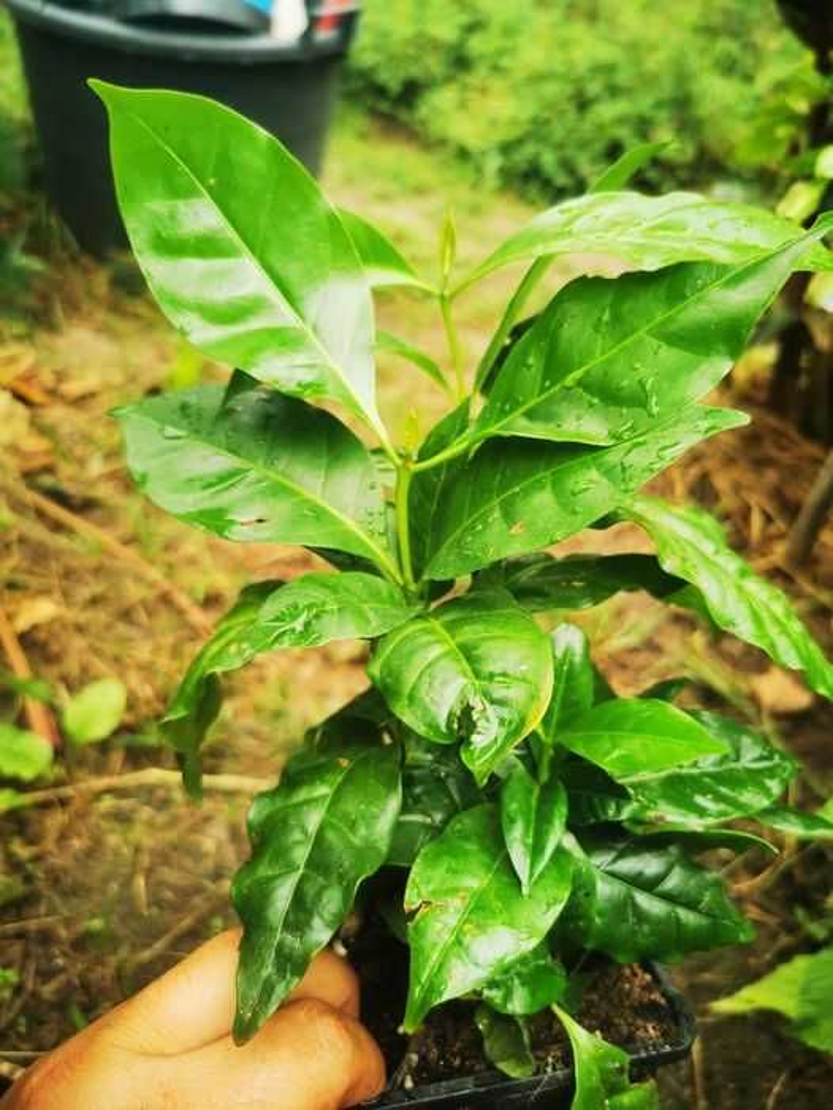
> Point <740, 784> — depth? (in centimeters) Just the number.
48.1
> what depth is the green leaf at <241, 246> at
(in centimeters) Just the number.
43.1
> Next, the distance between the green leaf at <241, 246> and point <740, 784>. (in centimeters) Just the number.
21.2
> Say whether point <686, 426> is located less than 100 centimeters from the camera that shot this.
Yes.
